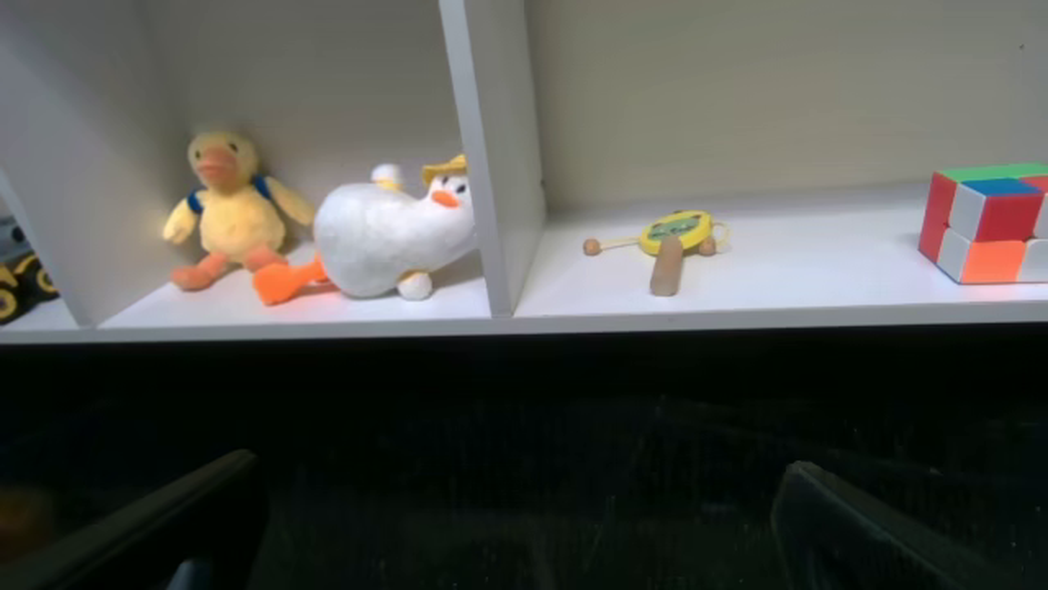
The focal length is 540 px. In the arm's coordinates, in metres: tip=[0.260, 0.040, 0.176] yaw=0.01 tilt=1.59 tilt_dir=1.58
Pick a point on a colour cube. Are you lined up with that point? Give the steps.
Colour cube: pixel (984, 231)
Going straight down, the gripper lands: below the picture
Error right in the picture ≈ 0.227 m
Error up in the picture ≈ 0.188 m
Picture right, in the arm's axes = (cos(yaw), sin(yaw)) = (cos(0.01), sin(0.01)) = (1.000, 0.010)
Picture up, in the arm's axes = (-sin(yaw), cos(yaw)) = (-0.010, 1.000)
Move = error right * picture right + error up * picture up = 0.227 * (1.000, 0.010) + 0.188 * (-0.010, 1.000) = (0.225, 0.190) m
Goal = tip + move = (0.260, 0.040) + (0.225, 0.190) = (0.485, 0.230) m
Length of the move = sqrt(0.225^2 + 0.190^2) = 0.294 m
Lined up (within 0.02 m)? 0.294 >= 0.02, so no
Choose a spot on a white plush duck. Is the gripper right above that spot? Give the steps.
White plush duck: pixel (390, 236)
Going straight down, the gripper lands: below the picture
Error right in the picture ≈ -0.094 m
Error up in the picture ≈ 0.242 m
Picture right, in the arm's axes = (cos(yaw), sin(yaw)) = (cos(0.01), sin(0.01)) = (1.000, 0.010)
Picture up, in the arm's axes = (-sin(yaw), cos(yaw)) = (-0.010, 1.000)
Move = error right * picture right + error up * picture up = -0.094 * (1.000, 0.010) + 0.242 * (-0.010, 1.000) = (-0.096, 0.241) m
Goal = tip + move = (0.260, 0.040) + (-0.096, 0.241) = (0.164, 0.281) m
Length of the move = sqrt((-0.096)^2 + 0.241^2) = 0.259 m
Lined up (within 0.02 m)? 0.259 >= 0.02, so no
